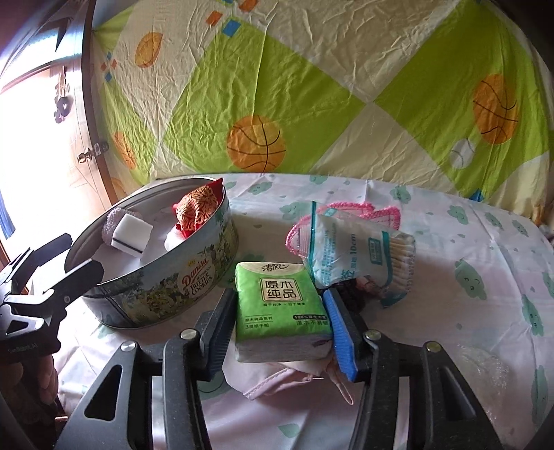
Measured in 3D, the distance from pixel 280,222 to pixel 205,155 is 0.33 meters.
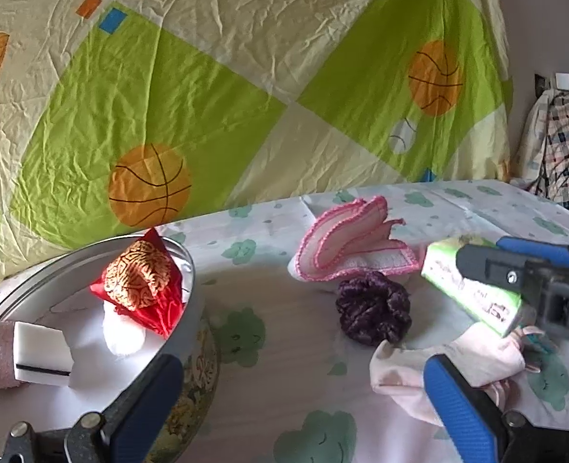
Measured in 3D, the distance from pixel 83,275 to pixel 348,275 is 0.29 meters.
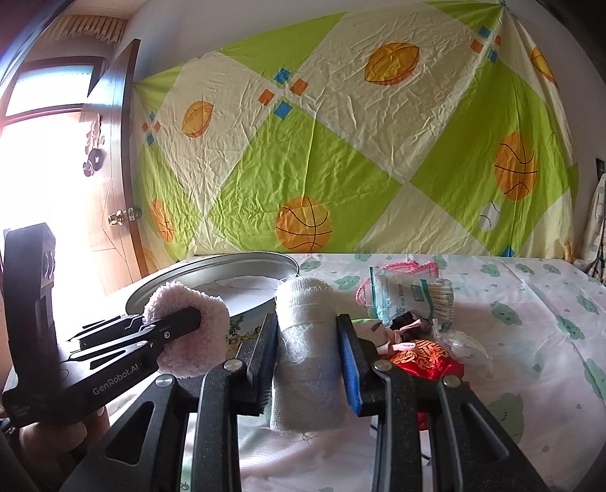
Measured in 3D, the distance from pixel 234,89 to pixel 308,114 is 0.24 meters.
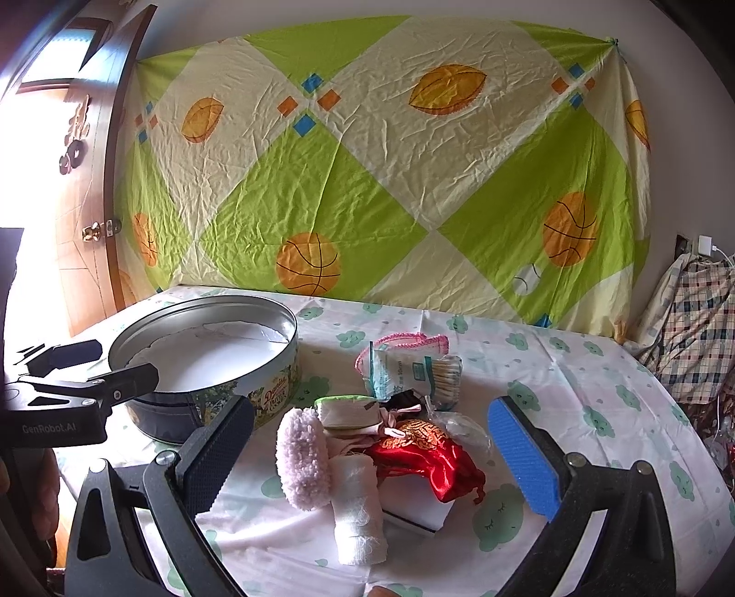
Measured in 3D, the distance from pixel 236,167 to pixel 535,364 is 0.69 meters.
